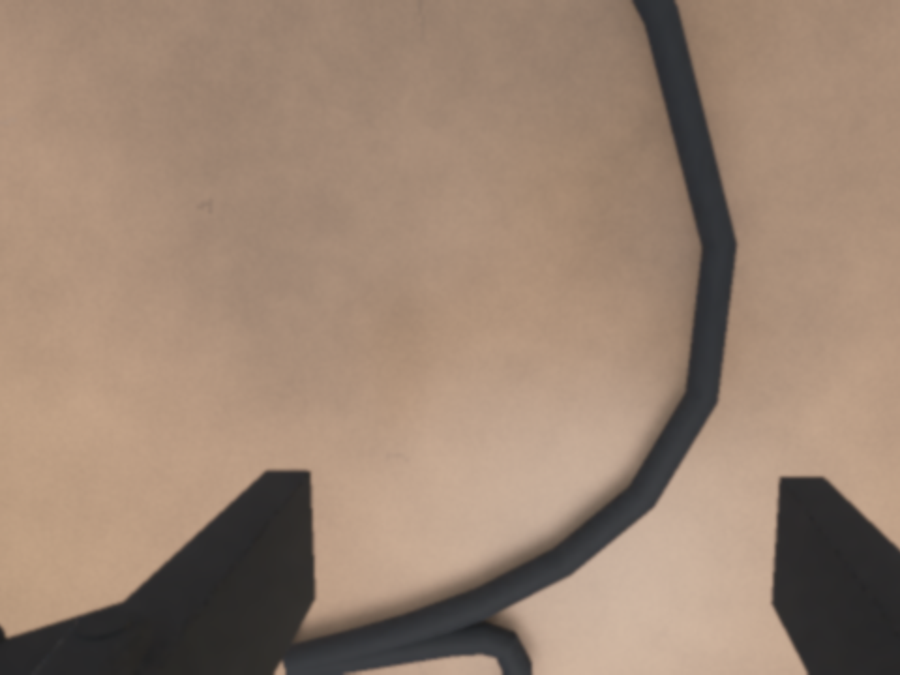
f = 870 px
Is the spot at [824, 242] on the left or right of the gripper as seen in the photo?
right
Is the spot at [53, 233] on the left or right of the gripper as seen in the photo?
left
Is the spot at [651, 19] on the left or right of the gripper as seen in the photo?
right
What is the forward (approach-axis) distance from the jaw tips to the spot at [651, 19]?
39 mm
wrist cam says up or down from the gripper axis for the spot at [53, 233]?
up
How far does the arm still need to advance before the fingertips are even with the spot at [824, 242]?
44 mm
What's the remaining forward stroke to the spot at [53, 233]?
46 mm
